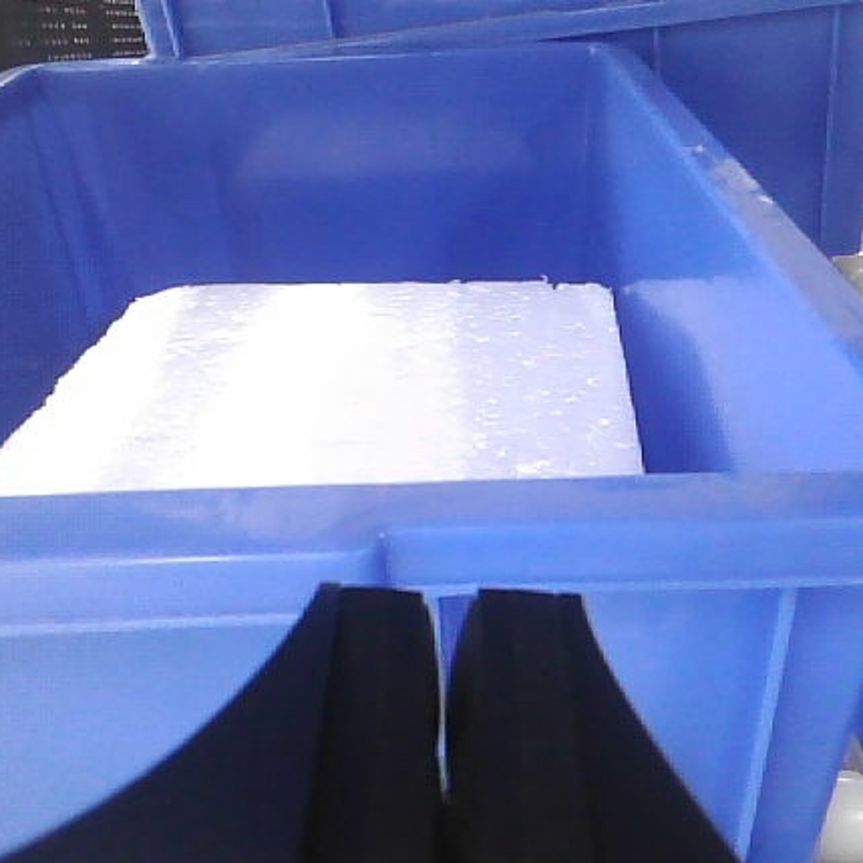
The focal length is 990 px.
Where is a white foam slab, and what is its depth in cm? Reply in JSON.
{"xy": [342, 385], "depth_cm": 41.5}
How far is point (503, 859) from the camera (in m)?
0.074
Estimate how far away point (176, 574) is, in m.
0.162
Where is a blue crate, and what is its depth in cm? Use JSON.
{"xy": [403, 546], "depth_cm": 16.3}
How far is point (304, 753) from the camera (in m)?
0.082
